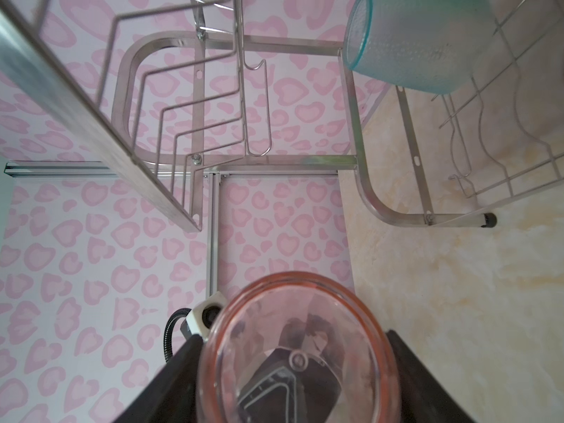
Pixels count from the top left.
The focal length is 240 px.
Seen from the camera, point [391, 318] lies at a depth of 18.3 in.
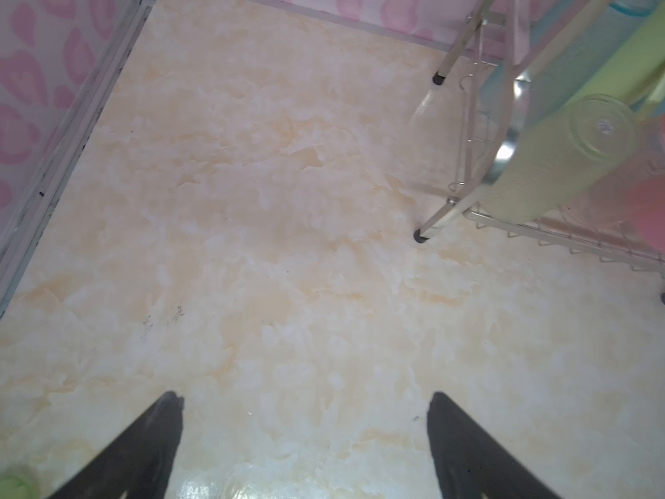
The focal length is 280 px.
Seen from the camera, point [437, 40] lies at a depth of 17.9 in.
